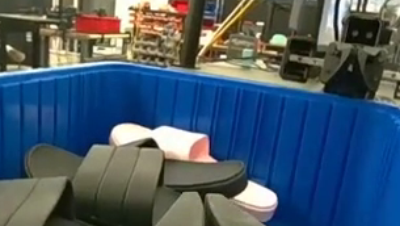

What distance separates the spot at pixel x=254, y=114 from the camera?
61.8 cm
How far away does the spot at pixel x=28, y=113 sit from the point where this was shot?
47.0 cm
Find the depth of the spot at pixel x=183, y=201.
9.8 cm
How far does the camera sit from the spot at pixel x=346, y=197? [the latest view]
56.5 cm
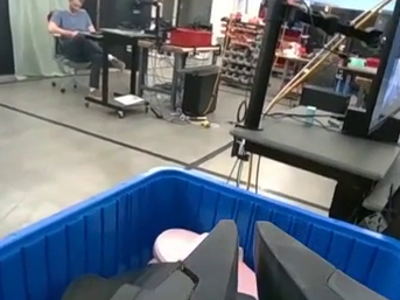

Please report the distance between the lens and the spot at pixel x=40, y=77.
542.1 cm
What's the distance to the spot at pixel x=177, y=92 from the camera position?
476.1 cm
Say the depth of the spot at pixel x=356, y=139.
119.7 cm
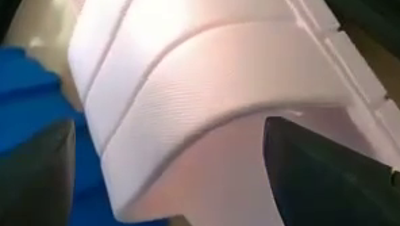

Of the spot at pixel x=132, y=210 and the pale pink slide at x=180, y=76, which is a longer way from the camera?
the spot at pixel x=132, y=210
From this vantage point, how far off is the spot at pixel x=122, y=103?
13.8 cm
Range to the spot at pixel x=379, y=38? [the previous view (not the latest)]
110.7 cm
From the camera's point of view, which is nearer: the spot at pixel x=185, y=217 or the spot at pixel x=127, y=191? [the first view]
the spot at pixel x=185, y=217
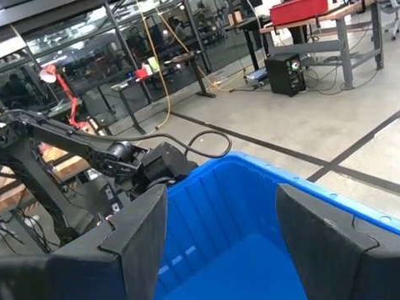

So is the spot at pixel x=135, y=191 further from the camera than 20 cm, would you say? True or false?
true
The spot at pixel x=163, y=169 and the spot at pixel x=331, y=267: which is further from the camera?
the spot at pixel x=163, y=169
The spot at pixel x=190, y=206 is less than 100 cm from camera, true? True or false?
true
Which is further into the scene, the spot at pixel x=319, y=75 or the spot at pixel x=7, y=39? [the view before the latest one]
the spot at pixel x=7, y=39
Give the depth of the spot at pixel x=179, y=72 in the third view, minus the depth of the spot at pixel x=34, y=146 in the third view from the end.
-326.3 cm
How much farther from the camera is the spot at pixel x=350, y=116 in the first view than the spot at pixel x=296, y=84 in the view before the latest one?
45.4 cm
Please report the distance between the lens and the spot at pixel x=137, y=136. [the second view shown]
391.8 cm
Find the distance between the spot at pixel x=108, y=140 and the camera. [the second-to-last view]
14.7 cm
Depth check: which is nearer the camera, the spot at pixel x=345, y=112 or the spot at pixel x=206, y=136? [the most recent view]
the spot at pixel x=345, y=112
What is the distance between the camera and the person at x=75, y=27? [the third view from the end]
474.6 cm
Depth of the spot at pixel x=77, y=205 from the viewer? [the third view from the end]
50.8 cm
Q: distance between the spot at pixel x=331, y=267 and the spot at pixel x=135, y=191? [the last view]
48.6 cm
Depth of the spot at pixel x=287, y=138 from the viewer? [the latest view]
262.0 cm
